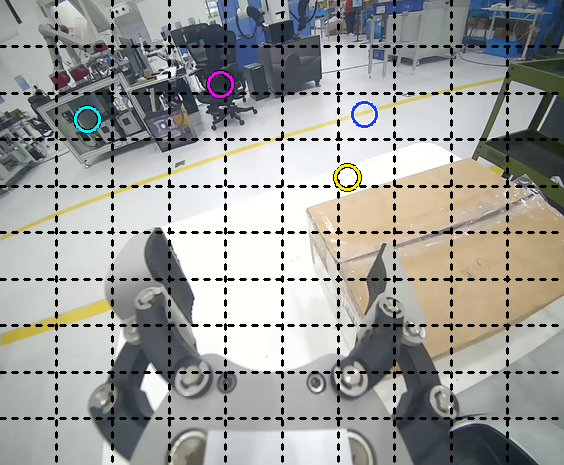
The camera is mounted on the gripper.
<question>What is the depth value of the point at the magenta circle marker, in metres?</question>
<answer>2.85</answer>
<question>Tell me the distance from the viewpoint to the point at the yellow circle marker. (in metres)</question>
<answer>0.64</answer>
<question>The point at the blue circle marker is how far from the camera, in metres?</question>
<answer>2.39</answer>
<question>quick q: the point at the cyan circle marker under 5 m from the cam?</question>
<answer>yep</answer>
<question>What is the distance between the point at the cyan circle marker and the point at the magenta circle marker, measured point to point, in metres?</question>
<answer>1.86</answer>
